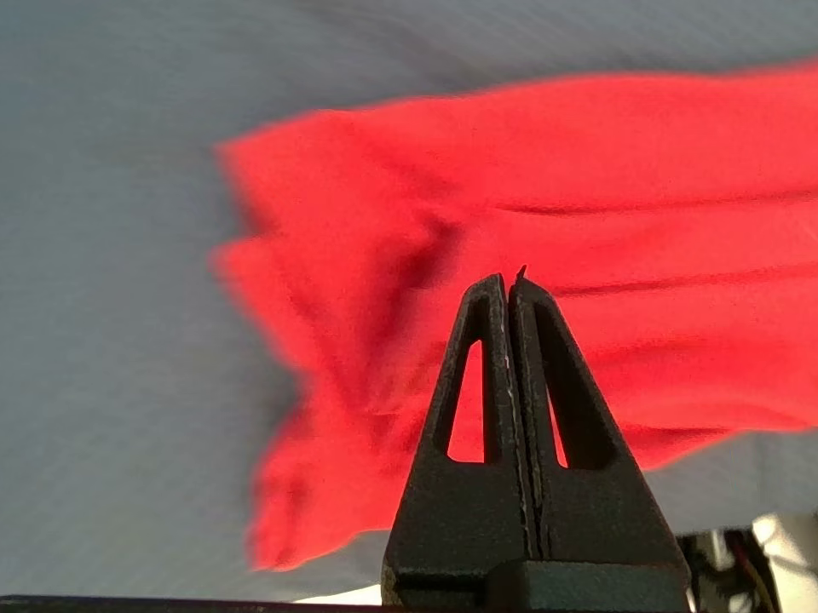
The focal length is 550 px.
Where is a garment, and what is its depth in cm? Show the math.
Location: (746, 215)
Edges: (596, 75), (650, 468)
Size in pixels = sqrt((650 - 596)**2 + (468 - 75)**2) = 397 px
Physical size ~ 16.0 cm
Depth = focal length * physical size / size in pixels = 550 * 16.0 / 397 = 22.2 cm
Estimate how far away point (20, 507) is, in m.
0.203
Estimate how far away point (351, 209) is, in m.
0.206
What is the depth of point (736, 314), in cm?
21.9
